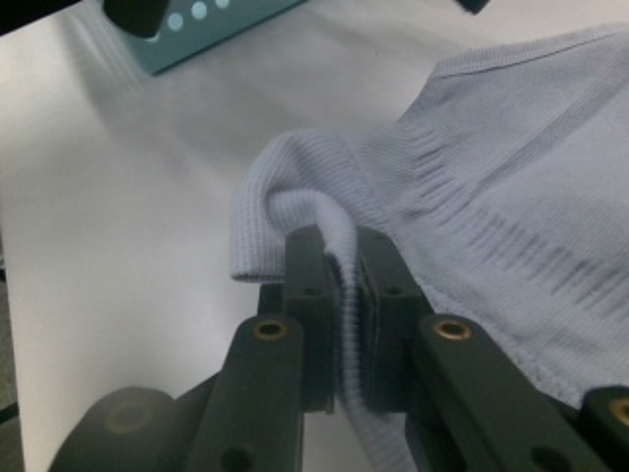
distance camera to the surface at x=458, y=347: 0.068 meters
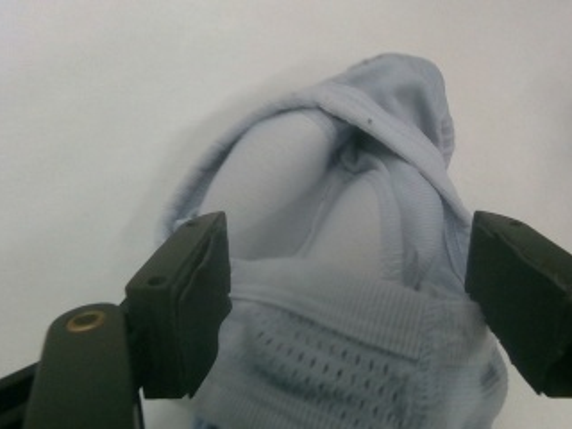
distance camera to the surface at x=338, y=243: 0.129 meters
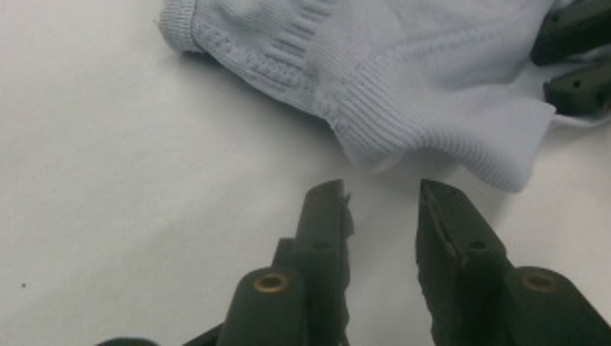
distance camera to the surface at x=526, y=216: 0.151 meters
